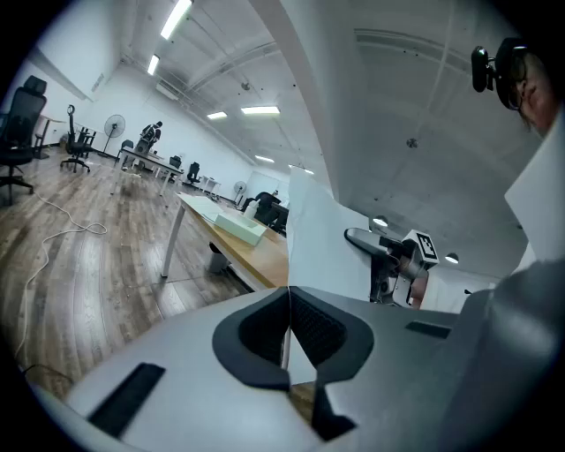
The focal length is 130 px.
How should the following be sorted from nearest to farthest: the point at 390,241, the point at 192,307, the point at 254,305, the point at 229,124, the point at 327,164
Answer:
the point at 254,305
the point at 390,241
the point at 192,307
the point at 327,164
the point at 229,124

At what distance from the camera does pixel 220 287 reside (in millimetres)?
1225

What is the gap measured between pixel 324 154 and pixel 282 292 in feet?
8.102

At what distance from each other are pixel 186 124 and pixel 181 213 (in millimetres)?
5280

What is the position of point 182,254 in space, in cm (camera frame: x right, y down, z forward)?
(-118.9, 36.8, 133.8)

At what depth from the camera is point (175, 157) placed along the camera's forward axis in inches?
147.63

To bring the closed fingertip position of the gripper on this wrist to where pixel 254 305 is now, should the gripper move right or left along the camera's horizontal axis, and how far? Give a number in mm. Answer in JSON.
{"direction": "left", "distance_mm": 26}

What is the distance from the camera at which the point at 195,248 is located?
1613 mm

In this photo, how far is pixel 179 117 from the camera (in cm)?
324.6

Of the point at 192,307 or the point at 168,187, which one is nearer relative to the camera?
the point at 192,307

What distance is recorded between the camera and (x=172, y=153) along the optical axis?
146.18 inches

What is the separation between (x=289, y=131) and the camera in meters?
3.861

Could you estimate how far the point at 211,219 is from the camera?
2.139 feet

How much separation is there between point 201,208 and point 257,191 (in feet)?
18.246

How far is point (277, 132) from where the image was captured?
160.41 inches

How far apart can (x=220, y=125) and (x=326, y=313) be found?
6.347 metres

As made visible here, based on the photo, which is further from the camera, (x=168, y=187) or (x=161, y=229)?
(x=168, y=187)

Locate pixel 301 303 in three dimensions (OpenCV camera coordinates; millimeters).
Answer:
(13, 58, 88)

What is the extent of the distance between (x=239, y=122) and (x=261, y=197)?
426.6 centimetres

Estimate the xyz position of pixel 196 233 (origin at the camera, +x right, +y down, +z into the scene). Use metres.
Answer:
(-1.444, 0.165, 1.999)

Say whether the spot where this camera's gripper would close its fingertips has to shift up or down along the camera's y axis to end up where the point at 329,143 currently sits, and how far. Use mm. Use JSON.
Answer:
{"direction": "up", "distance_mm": 1267}

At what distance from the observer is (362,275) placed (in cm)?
18.4

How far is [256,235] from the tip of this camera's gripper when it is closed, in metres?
0.549

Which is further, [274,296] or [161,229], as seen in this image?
[161,229]

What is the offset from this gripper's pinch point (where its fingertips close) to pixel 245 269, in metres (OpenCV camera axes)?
(-0.141, 0.112, 0.344)

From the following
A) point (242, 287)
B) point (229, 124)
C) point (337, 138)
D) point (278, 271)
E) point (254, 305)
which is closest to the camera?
point (254, 305)

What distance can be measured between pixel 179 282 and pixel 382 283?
1424 millimetres
